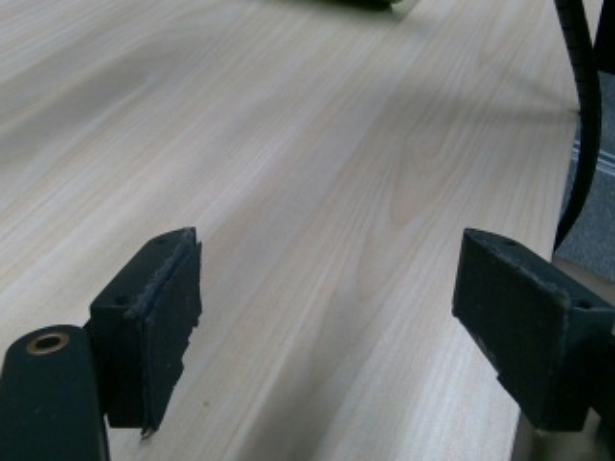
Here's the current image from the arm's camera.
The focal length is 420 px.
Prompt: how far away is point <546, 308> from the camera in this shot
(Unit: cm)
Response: 7.4

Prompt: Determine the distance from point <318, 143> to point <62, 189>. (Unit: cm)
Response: 12.6

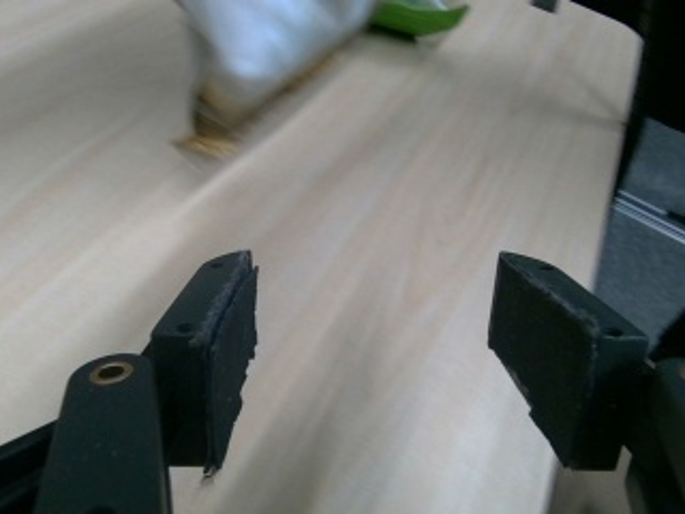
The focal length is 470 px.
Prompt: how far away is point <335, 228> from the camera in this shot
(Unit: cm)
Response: 20.6

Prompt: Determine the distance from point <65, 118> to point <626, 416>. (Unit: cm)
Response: 23.9

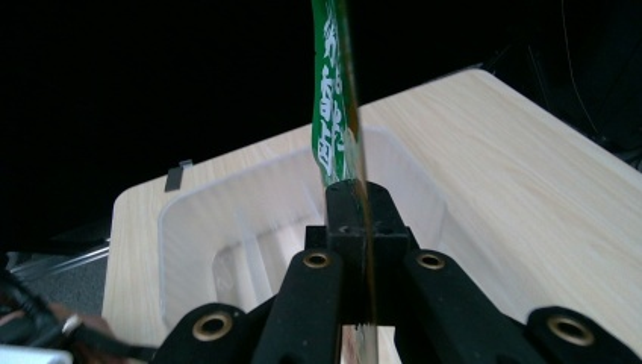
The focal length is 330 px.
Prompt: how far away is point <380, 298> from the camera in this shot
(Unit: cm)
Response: 7.7

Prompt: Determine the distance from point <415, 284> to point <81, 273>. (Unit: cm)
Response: 142.5

